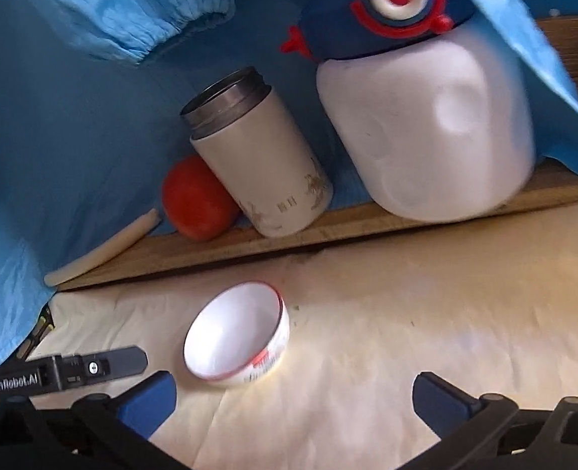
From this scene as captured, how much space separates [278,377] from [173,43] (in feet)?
0.76

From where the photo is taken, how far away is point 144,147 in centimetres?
33.6

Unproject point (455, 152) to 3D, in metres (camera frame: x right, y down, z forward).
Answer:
(0.077, -0.040, 0.159)

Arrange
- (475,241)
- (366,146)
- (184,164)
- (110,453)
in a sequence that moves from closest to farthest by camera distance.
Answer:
(110,453), (366,146), (475,241), (184,164)

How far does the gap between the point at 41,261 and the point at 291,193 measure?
425mm

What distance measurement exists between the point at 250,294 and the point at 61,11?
0.803 ft

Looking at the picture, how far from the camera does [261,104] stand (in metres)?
0.22

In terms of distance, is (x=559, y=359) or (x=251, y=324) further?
(x=251, y=324)

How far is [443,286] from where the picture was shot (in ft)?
0.74

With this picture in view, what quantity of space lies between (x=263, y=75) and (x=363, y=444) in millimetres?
245

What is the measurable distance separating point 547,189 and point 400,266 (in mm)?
115

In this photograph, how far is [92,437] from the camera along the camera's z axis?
6.3 cm

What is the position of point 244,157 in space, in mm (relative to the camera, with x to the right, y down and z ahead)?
(-28, -49, 228)

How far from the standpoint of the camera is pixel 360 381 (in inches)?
8.63

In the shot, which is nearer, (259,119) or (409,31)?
(409,31)

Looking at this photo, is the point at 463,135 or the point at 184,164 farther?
the point at 184,164

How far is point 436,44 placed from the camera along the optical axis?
5.32 inches

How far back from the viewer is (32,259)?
0.45 m

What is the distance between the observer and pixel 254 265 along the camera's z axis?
0.34 meters

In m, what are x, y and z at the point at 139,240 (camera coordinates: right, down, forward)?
(-0.174, 0.002, 0.410)

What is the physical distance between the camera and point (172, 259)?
1.107 ft

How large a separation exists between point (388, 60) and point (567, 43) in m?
0.18

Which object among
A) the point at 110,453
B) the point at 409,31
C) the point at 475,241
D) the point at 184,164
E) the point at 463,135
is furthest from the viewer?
the point at 184,164
